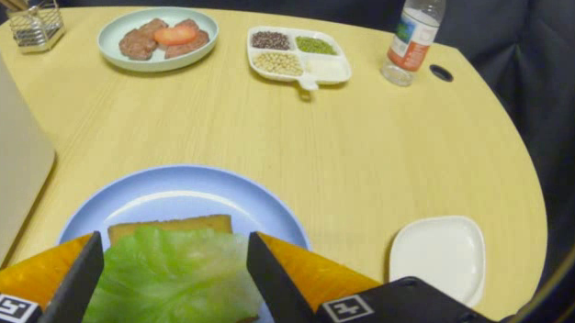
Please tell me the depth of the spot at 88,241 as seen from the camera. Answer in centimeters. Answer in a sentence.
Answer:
The depth is 11.5 centimetres.
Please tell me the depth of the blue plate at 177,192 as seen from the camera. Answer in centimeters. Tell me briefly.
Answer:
Somewhere near 25.9 centimetres.
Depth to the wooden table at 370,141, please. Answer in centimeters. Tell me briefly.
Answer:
Depth: 38.0 centimetres.
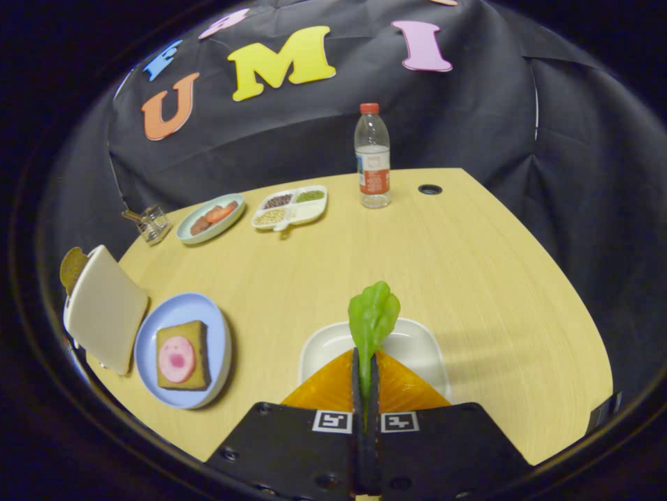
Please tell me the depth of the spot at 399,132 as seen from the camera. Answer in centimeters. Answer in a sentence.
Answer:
The depth is 61.4 centimetres.
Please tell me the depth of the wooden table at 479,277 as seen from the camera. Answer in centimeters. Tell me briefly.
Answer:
Somewhere near 25.3 centimetres.
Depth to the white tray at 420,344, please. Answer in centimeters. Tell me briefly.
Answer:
Depth: 19.6 centimetres.
